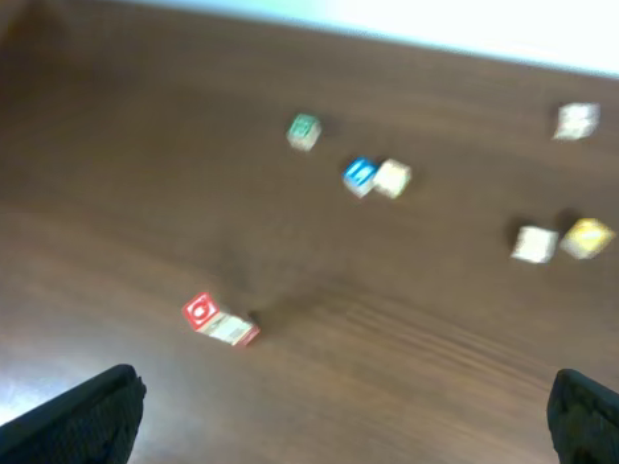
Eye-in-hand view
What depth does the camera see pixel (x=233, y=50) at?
72 centimeters
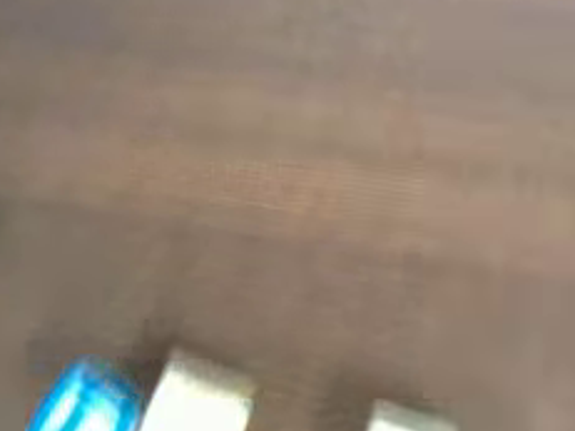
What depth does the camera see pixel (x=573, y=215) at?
33 centimeters
